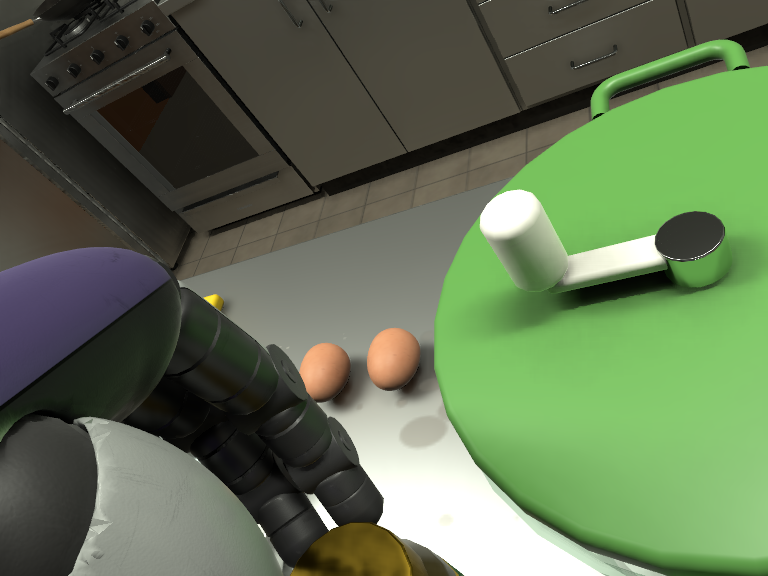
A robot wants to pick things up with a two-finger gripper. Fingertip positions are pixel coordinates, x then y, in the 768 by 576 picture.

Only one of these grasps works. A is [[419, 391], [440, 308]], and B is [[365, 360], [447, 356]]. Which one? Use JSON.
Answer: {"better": "B", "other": "slips"}

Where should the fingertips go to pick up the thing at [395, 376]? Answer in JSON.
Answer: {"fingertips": [[362, 373], [443, 359]]}

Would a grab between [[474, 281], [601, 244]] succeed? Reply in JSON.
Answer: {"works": true}

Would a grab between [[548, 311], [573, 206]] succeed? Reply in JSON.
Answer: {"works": true}

